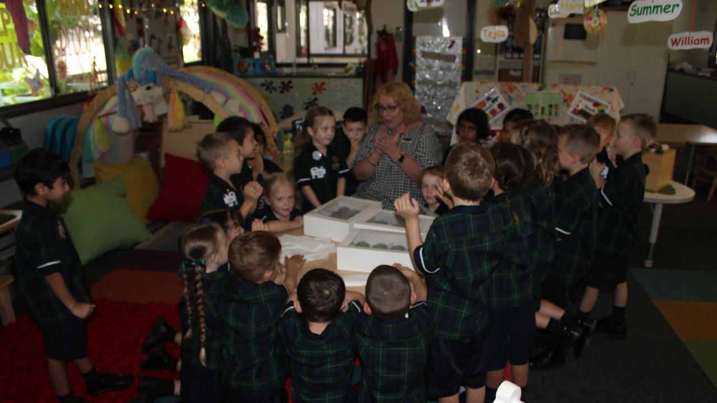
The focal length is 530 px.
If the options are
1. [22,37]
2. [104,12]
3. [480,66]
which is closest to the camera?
[22,37]

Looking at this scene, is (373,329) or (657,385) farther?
(657,385)

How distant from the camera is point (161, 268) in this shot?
3941 millimetres

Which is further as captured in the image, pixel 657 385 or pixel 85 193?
pixel 85 193

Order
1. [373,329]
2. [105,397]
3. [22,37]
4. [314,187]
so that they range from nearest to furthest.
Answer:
1. [373,329]
2. [105,397]
3. [314,187]
4. [22,37]

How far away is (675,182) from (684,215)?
1.38 metres

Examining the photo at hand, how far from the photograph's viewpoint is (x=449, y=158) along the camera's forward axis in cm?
192

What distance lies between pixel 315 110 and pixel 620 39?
23.9ft

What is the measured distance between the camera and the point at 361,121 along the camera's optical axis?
338 centimetres

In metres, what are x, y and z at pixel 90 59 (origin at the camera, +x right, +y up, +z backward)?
(-2.52, 1.34, -5.00)

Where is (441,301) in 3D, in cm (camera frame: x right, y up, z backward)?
(31, -37, -196)

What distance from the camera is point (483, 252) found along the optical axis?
189 centimetres

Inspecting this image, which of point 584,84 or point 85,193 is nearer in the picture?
point 85,193

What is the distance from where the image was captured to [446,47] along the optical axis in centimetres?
768

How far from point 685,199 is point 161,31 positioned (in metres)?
5.57

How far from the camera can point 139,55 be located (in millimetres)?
3895

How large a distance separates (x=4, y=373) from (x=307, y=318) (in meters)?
1.93

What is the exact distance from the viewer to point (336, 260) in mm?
2395

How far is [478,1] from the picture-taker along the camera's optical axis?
8.38 m

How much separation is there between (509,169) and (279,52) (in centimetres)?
755

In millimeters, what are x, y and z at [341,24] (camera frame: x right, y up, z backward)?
(-310, 3215, -9633)

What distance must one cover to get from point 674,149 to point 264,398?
12.5 feet

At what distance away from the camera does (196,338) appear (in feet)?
6.80
